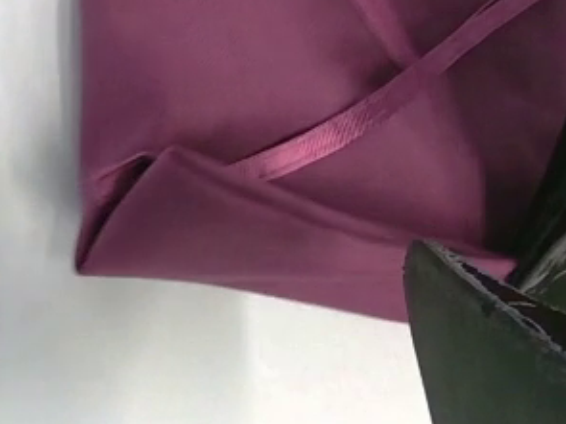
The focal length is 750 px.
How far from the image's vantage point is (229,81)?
0.201 m

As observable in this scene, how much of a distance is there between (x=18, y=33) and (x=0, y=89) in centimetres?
1.4

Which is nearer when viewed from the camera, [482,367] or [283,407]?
[482,367]

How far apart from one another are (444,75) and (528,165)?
44mm

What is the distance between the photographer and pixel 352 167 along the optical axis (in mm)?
222

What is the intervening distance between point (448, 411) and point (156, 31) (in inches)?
4.60

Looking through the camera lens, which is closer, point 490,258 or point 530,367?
point 530,367

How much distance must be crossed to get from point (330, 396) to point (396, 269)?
4.2 cm

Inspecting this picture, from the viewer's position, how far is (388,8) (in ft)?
0.750

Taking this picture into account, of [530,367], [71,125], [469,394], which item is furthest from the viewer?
[71,125]

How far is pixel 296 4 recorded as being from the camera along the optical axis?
0.211 meters

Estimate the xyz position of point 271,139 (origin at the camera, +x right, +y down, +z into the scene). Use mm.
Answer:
(-4, -20, 208)

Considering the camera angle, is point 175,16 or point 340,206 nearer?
point 175,16

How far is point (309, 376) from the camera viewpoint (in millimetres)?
221

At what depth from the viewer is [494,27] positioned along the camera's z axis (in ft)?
0.824

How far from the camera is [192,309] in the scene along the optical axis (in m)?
0.200

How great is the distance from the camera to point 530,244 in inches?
9.25

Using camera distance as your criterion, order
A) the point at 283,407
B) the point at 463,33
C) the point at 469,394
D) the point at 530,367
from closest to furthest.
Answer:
the point at 530,367, the point at 469,394, the point at 283,407, the point at 463,33

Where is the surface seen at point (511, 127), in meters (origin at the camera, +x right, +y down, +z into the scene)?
(0.075, -0.028, 0.255)

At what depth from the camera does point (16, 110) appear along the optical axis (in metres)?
0.173

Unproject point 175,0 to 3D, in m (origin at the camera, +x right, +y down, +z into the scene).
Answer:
(-0.028, -0.055, 0.192)

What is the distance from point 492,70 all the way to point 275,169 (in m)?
0.091

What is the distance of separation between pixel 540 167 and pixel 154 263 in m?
0.138
